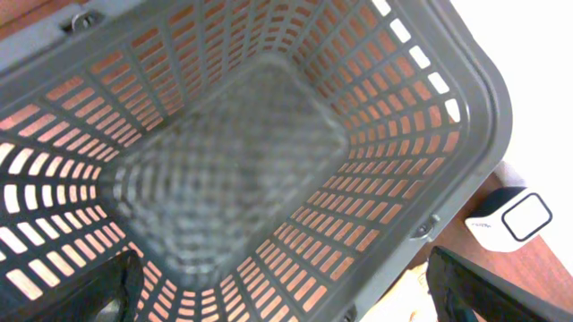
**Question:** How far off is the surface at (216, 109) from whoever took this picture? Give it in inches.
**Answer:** Approx. 17.8 in

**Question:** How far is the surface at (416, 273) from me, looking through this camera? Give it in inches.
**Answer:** Approx. 21.0 in

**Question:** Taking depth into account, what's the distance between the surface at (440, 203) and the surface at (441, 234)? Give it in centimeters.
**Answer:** Approx. 39.6 cm

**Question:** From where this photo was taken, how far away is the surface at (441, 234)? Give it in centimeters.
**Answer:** Approx. 58.6 cm

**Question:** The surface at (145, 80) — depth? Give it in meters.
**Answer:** Approx. 0.292 m

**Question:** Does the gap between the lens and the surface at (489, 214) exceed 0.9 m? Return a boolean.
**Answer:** False

